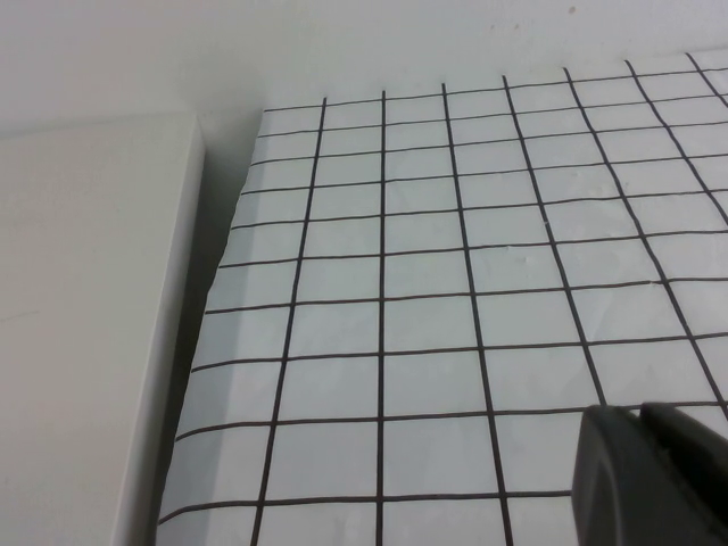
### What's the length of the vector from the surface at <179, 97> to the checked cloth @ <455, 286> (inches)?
12.8

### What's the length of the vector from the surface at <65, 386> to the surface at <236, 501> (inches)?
4.9

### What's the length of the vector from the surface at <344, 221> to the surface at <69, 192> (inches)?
8.5

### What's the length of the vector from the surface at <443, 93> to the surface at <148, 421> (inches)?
13.7

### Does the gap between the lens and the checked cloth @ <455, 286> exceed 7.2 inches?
yes

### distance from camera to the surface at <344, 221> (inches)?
16.9

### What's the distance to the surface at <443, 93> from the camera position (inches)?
21.6

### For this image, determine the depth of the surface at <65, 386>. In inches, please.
13.7

